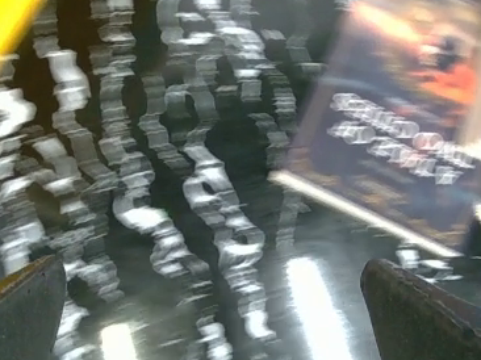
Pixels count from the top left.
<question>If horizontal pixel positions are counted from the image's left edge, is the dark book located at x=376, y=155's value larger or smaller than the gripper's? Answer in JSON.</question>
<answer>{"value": "larger"}</answer>
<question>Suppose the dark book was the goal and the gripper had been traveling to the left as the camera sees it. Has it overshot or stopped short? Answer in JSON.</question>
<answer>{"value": "overshot"}</answer>
